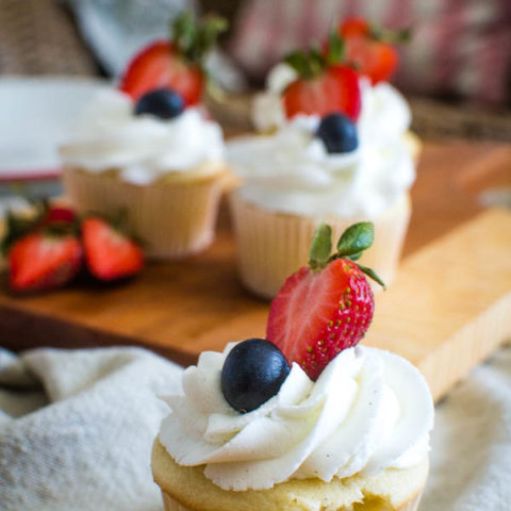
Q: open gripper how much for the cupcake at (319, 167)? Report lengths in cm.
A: The cupcake at (319, 167) is roughly 6.6 centimeters across.
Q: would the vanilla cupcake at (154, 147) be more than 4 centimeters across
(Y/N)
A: Y.
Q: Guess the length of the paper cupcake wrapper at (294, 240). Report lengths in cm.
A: In real life, the paper cupcake wrapper at (294, 240) is about 5.9 centimeters long.
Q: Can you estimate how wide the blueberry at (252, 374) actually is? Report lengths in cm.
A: Measured across, the blueberry at (252, 374) comes to 1.5 centimeters.
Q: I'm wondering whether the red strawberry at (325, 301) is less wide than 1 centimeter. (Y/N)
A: N.
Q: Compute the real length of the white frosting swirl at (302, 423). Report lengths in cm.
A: The estimated length of the white frosting swirl at (302, 423) is 6.7 centimeters.
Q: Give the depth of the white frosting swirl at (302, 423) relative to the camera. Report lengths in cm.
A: Along the camera's viewing axis, the white frosting swirl at (302, 423) is 32.9 centimeters out.
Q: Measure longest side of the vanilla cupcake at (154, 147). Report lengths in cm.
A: The overall length of the vanilla cupcake at (154, 147) works out to 9.1 centimeters.
